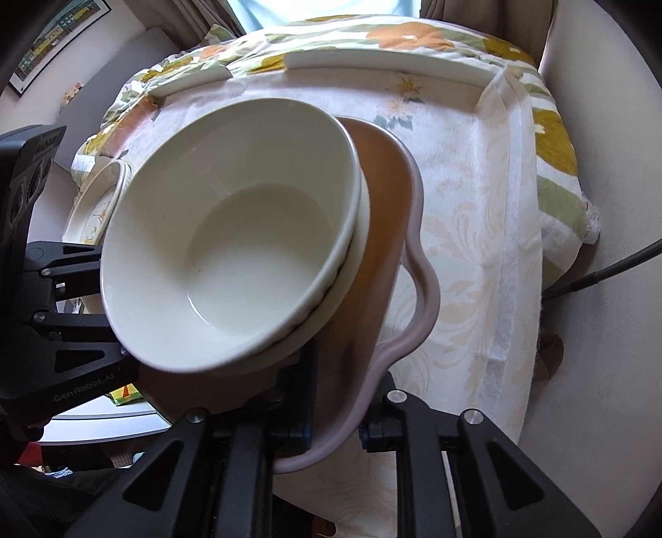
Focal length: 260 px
What depth would a depth sensor at the camera report for the spot at pixel <188, 416>?
65 millimeters
If I drew a straight line from the spot at pixel <296, 237> to the spot at pixel <271, 204>, how long would it be?
26 millimeters
The spot at pixel <271, 204> is how far from the camera?
132 millimeters
Give me the depth of the spot at pixel <313, 102>.
206 millimeters
Camera-to-spot at pixel <519, 343> range?
86 millimeters
Who is nearer to the camera, the spot at pixel <499, 151> or the spot at pixel <182, 143>?
the spot at pixel <182, 143>
